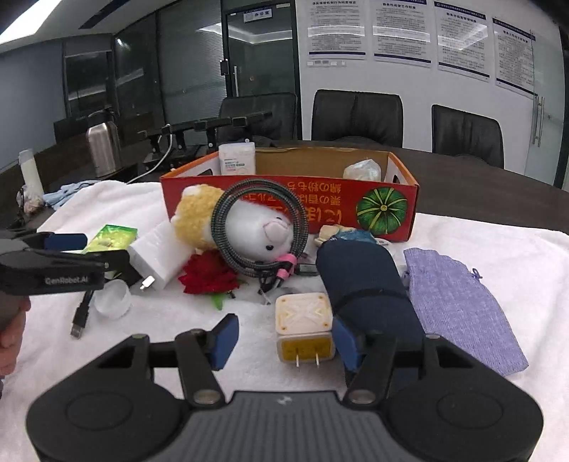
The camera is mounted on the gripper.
[request] Say the depth of the spot at pixel 416,86. Measure in metres.
[reply] 1.99m.
[request] Say the depth of the spot at pixel 296,296. Measure in metres.
[reply] 0.19m.
[request] Say the depth of the spot at pixel 285,382. Measure in metres.
[reply] 0.16m.
[request] Say the depth of the spot at pixel 359,82. Measure in metres.
[reply] 2.19m.
[request] Say the depth of the spot at pixel 280,231. Measure in metres.
[reply] 0.22m.
[request] Say the depth of the spot at pixel 426,114. Measure in metres.
[reply] 2.11m.
[request] distance from camera to the spot at pixel 361,63? Measure in metres.
[reply] 2.06m.
